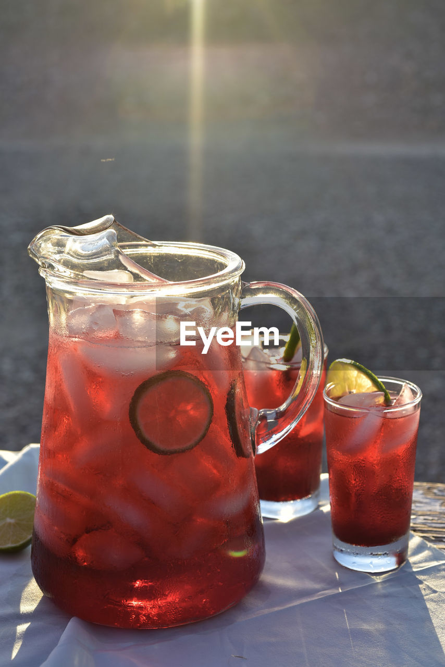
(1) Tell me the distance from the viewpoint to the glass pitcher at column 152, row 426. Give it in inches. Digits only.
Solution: 25.5
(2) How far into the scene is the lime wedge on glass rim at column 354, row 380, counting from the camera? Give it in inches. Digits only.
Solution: 30.2
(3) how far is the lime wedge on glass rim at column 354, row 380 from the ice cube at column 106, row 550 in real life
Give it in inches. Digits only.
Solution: 8.4
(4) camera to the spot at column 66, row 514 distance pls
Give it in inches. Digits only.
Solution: 26.5
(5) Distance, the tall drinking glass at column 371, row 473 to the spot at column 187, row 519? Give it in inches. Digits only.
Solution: 5.5
